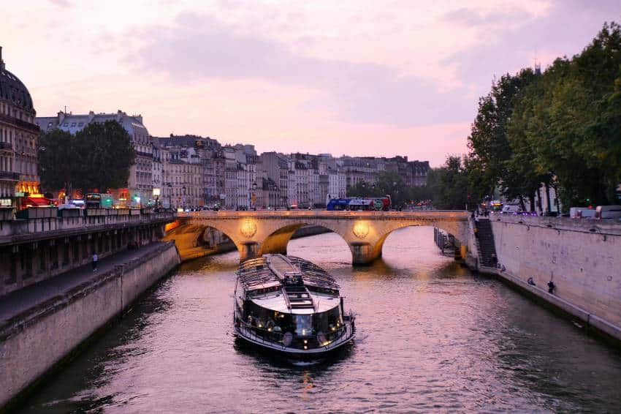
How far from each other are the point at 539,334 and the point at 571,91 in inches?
789

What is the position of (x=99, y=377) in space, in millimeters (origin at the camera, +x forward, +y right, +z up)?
(37969, -9588, -7727)

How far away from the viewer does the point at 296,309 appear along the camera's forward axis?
4309cm

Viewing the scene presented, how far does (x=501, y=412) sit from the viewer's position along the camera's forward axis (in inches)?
1304

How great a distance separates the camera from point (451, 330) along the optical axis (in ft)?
161

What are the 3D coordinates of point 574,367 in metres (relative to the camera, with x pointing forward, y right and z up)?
(39.00, 12.34, -7.49)

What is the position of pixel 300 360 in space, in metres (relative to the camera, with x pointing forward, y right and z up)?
(41.56, -0.49, -7.66)

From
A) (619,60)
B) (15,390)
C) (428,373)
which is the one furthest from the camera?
(619,60)

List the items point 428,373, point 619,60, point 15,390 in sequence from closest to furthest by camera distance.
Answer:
point 15,390, point 428,373, point 619,60

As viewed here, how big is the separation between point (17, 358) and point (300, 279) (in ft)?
65.3

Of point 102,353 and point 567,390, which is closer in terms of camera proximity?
point 567,390

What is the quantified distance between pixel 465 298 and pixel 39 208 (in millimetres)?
30711

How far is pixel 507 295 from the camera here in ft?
206

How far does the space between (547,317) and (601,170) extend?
10.6 meters

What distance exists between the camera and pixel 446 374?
1534 inches

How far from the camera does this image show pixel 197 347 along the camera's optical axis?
44.9 meters

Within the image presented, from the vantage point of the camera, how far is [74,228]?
53156mm

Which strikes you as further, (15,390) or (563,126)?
(563,126)

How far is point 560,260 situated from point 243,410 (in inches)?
1112

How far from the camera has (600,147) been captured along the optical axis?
4781cm

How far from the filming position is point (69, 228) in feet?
171

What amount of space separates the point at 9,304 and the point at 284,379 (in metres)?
12.9

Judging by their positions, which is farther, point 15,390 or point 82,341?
point 82,341
